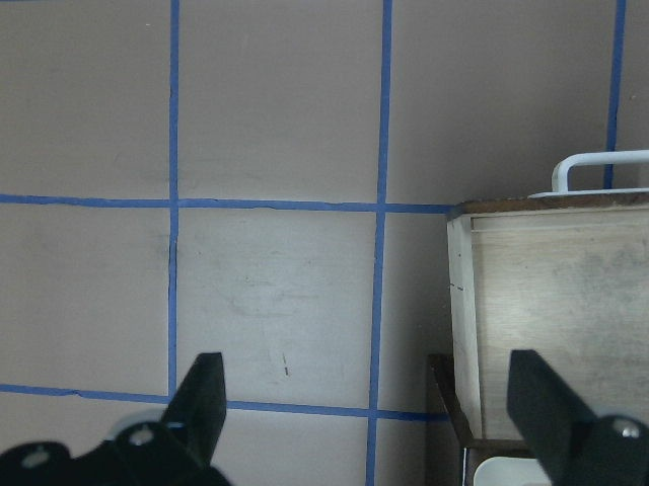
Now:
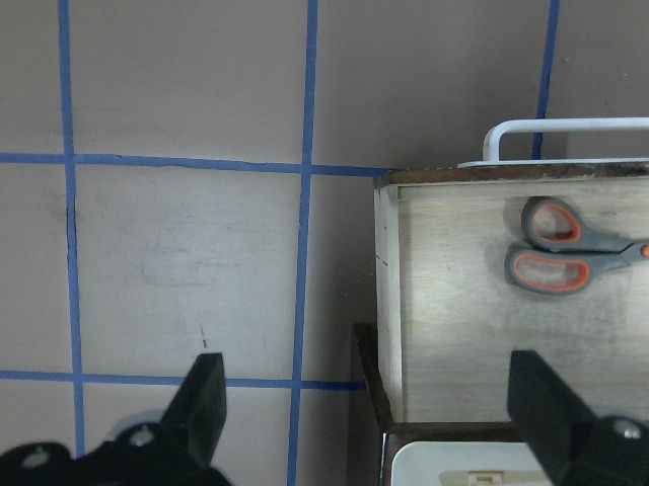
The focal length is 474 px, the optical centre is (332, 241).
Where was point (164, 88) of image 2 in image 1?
[255, 139]
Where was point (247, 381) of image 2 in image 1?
[326, 409]
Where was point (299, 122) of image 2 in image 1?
[374, 164]
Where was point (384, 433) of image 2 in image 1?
[465, 448]
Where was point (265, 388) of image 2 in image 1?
[342, 417]
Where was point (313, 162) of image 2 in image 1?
[387, 201]
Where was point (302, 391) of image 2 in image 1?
[379, 420]
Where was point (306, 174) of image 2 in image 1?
[381, 212]
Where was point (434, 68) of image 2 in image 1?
[500, 111]
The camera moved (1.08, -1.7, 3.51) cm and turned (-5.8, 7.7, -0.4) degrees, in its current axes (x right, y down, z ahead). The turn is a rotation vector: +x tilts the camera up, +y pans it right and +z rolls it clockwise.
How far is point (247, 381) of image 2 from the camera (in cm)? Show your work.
Same point in image 1: (326, 409)
Lens distortion: small
Without the rotation = (326, 409) rotated by (5.8, -7.7, 0.4) degrees = (262, 358)
Shift in y = 358 - 381 = -23 px
Pixels from centre = 358 - 241 = 117 px
Depth = (focal length · move down - pixels from centre · move ahead) / shift = (474 · (-1.7) - 117 · 3.51) / (-23) = (-805.8 - 410.67) / (-23) = -1216.47 / (-23) = 52.9 cm
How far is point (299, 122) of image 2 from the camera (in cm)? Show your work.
Same point in image 1: (374, 164)
Lens distortion: small
Without the rotation = (374, 164) rotated by (5.8, -7.7, 0.4) degrees = (311, 114)
Shift in x = 311 - 299 = 12 px
Pixels from centre = 311 - 332 = -21 px
Depth = (focal length · move right - pixels from centre · move ahead) / shift = (474 · 1.08 - (-21) · 3.51) / 12 = (511.92 - (-73.71)) / 12 = 585.63 / 12 = 48.8 cm
